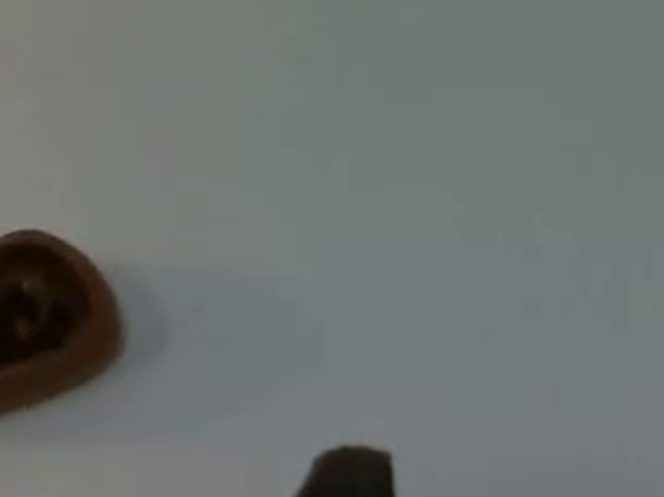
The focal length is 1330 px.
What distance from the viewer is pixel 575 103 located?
635 millimetres

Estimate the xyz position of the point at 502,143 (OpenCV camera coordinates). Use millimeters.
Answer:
(80, -49, 621)

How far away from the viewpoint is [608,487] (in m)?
0.50

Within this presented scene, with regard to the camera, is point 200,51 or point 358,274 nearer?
point 358,274

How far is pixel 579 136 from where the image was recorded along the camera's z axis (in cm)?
62.0

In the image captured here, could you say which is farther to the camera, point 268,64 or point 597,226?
point 268,64

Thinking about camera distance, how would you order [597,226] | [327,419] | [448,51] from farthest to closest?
[448,51] → [597,226] → [327,419]

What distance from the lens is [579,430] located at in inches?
20.23

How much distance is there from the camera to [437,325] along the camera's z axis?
21.76 inches

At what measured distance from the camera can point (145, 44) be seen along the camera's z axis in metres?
0.69

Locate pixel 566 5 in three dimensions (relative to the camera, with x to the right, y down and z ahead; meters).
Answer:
(0.122, -0.127, 0.684)

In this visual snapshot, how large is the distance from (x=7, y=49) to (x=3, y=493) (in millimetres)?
261

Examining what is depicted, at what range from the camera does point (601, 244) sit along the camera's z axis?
0.57 m

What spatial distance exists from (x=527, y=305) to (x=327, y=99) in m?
0.16

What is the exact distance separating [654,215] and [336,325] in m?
0.15

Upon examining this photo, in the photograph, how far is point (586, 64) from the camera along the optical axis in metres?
0.65

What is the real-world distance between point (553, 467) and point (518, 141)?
0.583ft

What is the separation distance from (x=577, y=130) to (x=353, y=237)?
0.12 meters

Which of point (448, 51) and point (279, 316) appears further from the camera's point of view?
point (448, 51)

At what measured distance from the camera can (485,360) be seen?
53.9 centimetres

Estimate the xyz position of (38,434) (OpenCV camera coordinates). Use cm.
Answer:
(-11.2, 7.1, 53.4)

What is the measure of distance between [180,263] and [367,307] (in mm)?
85

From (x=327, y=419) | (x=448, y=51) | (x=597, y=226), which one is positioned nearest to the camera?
(x=327, y=419)
